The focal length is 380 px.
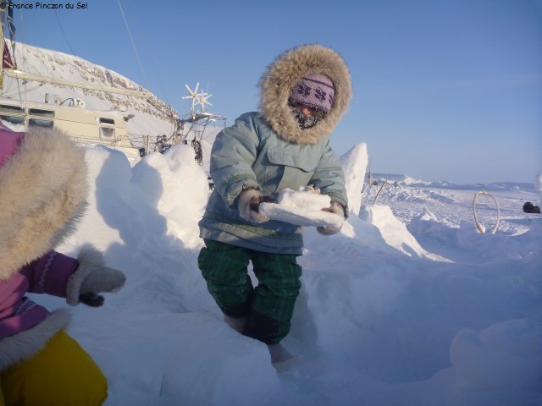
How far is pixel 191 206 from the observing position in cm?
306

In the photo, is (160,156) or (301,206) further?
(160,156)

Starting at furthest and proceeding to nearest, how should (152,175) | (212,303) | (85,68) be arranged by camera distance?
(85,68) → (152,175) → (212,303)

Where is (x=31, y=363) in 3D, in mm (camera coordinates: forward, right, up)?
(891, -563, -378)

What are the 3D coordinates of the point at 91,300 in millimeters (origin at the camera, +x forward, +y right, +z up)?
(1071, -507, -277)

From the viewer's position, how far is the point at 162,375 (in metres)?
1.22

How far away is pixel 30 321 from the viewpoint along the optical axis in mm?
931

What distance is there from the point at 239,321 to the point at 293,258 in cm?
38

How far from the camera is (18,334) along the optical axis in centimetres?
89

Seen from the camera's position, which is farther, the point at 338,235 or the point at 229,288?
the point at 338,235

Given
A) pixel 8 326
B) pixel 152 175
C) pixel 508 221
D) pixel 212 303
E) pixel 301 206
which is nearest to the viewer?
pixel 8 326

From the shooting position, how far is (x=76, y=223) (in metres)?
1.03

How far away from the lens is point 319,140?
1.73 metres

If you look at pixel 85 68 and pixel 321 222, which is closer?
pixel 321 222

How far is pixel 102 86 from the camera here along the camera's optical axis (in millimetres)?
10859

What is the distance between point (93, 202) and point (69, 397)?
1580mm

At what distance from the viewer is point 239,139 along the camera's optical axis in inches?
65.2

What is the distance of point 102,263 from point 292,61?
1.15 metres

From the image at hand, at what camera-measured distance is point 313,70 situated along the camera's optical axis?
5.53 feet

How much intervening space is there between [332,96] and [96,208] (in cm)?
151

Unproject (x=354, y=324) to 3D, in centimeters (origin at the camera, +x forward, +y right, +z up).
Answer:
(189, 42, -61)

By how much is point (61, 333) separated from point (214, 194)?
897 mm

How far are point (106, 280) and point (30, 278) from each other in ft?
0.63
